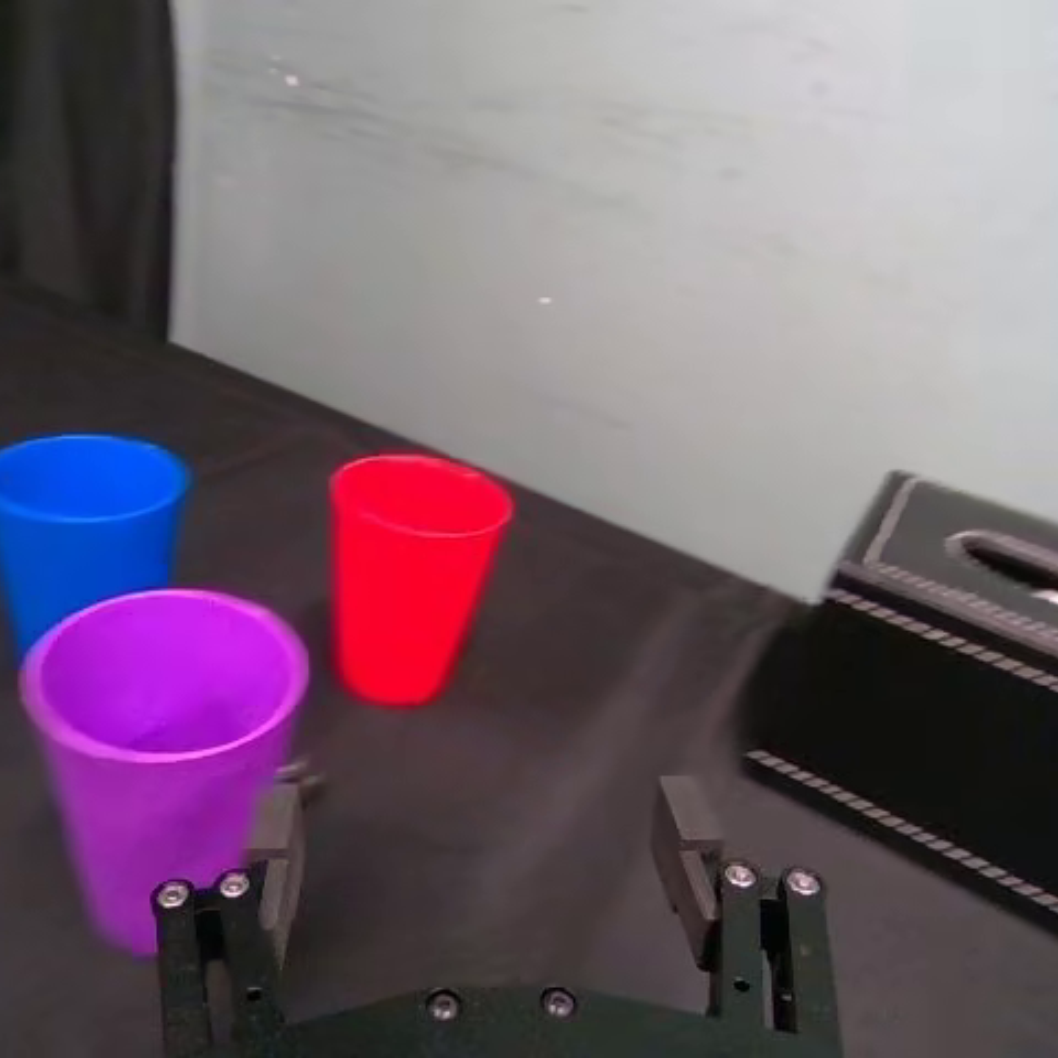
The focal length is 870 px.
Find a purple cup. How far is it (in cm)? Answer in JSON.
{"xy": [162, 695], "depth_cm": 24.7}
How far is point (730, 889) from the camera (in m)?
0.150
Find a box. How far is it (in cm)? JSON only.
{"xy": [935, 704], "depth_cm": 28.3}
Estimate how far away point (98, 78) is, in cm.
86.9
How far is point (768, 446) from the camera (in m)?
0.728
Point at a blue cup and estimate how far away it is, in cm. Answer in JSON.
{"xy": [122, 490], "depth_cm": 31.6}
